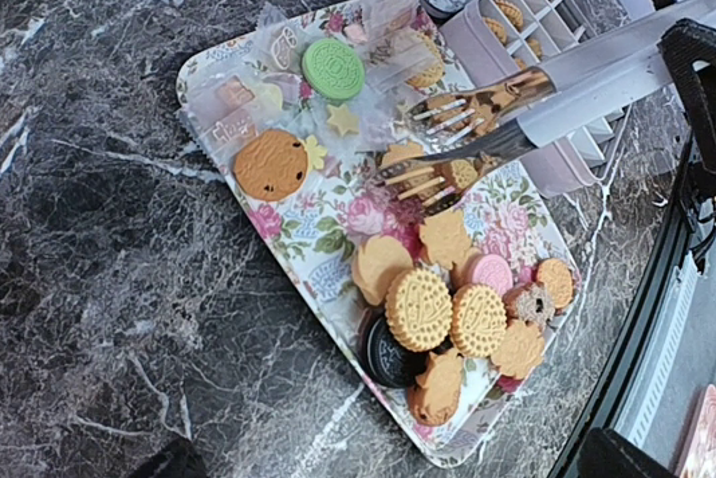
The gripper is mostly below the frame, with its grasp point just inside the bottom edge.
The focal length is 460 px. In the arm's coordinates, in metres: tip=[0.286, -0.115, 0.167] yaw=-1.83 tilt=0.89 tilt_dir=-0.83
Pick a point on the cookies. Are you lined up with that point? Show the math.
Cookies: pixel (421, 308)
Spot straight below the gripper: (228, 401)
Error right in the picture ≈ 0.100 m
Error up in the picture ≈ 0.052 m
Picture right, in the arm's axes = (cos(yaw), sin(yaw)) = (cos(-1.83), sin(-1.83)) = (-0.256, -0.967)
Picture up, in the arm's axes = (-sin(yaw), cos(yaw)) = (0.967, -0.256)
Move = error right × picture right + error up × picture up = 0.100 × (-0.256, -0.967) + 0.052 × (0.967, -0.256) = (0.025, -0.110) m
New position = tip + move = (0.286, -0.115) + (0.025, -0.110) = (0.311, -0.225) m
Length of the move = √(0.025² + (-0.110)²) = 0.113 m
Lined up (within 0.02 m)? 0.113 ≥ 0.02, so no
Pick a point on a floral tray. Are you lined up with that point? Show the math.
Floral tray: pixel (360, 220)
Spot straight below the gripper: (228, 401)
Error right in the picture ≈ 0.074 m
Error up in the picture ≈ 0.107 m
Picture right, in the arm's axes = (cos(yaw), sin(yaw)) = (cos(-1.83), sin(-1.83)) = (-0.256, -0.967)
Picture up, in the arm's axes = (-sin(yaw), cos(yaw)) = (0.967, -0.256)
Move = error right × picture right + error up × picture up = 0.074 × (-0.256, -0.967) + 0.107 × (0.967, -0.256) = (0.085, -0.099) m
New position = tip + move = (0.286, -0.115) + (0.085, -0.099) = (0.371, -0.214) m
Length of the move = √(0.085² + (-0.099)²) = 0.130 m
Lined up (within 0.02 m)? 0.130 ≥ 0.02, so no
